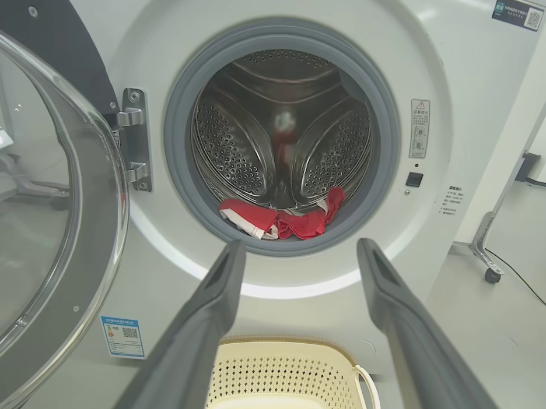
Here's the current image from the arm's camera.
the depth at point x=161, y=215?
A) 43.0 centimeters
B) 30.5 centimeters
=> A)
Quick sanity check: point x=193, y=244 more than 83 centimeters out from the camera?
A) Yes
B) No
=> B)
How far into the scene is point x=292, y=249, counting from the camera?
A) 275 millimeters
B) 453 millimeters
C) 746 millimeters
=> B)
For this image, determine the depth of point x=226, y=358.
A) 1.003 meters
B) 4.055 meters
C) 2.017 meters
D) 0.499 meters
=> D)
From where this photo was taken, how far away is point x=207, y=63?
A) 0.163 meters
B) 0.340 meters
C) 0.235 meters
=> B)
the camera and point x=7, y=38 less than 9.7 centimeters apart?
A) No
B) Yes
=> A)
